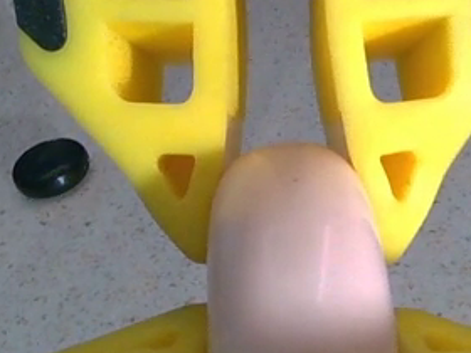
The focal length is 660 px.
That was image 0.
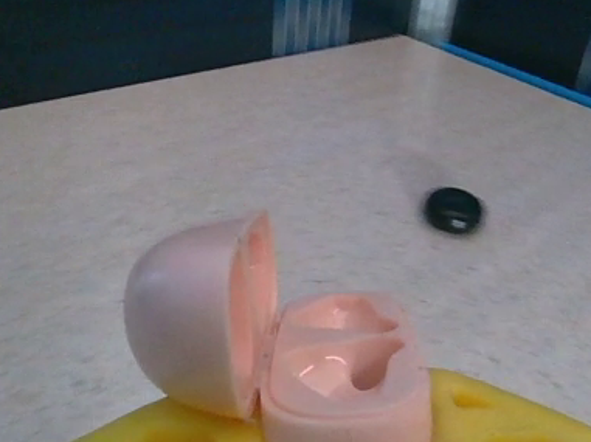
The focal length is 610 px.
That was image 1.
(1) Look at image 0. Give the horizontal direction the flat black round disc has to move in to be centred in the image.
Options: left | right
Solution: right
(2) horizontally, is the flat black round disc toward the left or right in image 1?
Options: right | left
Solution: right
